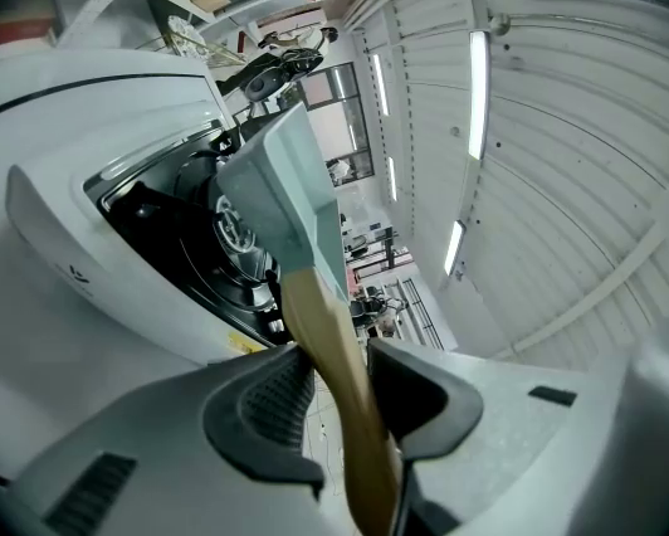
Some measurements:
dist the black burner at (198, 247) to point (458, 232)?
approx 2955 mm
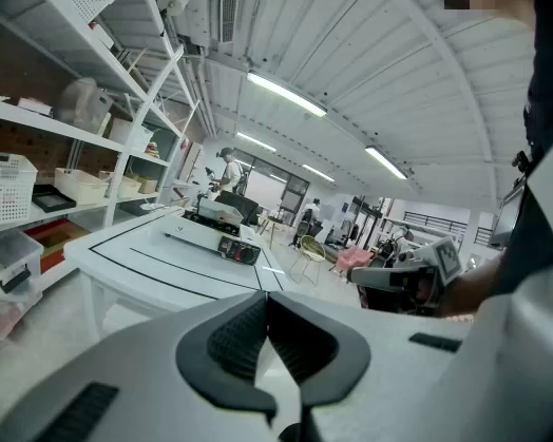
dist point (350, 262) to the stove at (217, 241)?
approx 3787 mm
